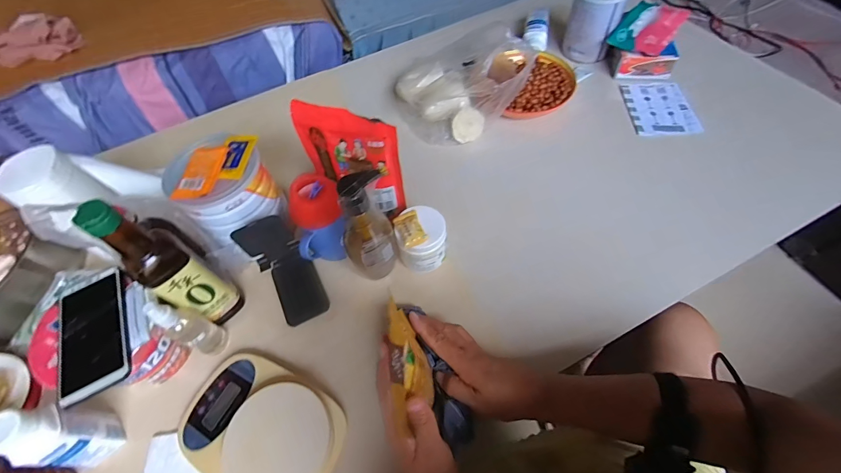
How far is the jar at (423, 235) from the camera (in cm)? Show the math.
Endpoints: (420, 205), (420, 272)
True size ≈ 9.7 cm
Size in the image = 272 - 205 = 67 px
Focal length ≈ 370 px
Distance from the camera = focal length * true size / size in the image = 370 * 9.7 / 67 = 53.6 cm
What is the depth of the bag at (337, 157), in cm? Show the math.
Endpoints: (289, 108), (402, 178)
True size ≈ 18.9 cm
Size in the image = sqrt((402 - 289)^2 + (178 - 108)^2) = 133 px
Distance from the camera = focal length * true size / size in the image = 370 * 18.9 / 133 = 52.6 cm
